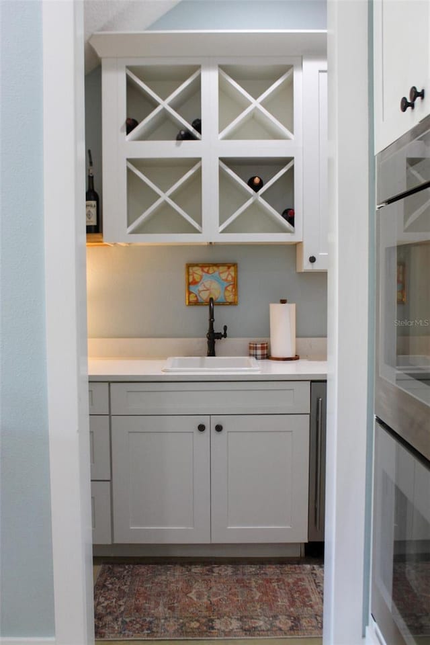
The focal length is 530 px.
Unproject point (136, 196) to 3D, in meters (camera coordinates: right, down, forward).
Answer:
(-0.42, -0.67, 2.83)

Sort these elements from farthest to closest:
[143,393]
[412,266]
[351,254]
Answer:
[143,393], [351,254], [412,266]

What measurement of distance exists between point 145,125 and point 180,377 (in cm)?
125

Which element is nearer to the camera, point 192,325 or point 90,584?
point 90,584

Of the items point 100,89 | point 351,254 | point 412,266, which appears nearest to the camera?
point 412,266

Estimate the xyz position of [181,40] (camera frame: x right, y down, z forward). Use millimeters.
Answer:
(-155, -1310, 2475)

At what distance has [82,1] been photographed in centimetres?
147

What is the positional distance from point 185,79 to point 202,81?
22 cm

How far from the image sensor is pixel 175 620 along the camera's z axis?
1.99m

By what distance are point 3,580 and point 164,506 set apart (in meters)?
0.92

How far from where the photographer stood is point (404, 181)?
4.04 ft

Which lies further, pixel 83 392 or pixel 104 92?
pixel 104 92

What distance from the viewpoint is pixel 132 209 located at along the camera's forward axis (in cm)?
284

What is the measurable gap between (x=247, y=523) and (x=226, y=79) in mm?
2099

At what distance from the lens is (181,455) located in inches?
93.3

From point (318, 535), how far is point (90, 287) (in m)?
1.71

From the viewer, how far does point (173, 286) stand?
2916 millimetres

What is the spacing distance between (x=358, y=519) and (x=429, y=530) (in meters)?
0.41

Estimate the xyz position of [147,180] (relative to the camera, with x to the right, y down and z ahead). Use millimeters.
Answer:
(-331, -697, 2613)

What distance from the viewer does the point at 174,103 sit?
271 cm

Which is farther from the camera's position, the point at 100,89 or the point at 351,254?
the point at 100,89

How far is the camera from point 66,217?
145 centimetres

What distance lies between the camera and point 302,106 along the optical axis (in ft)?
8.48
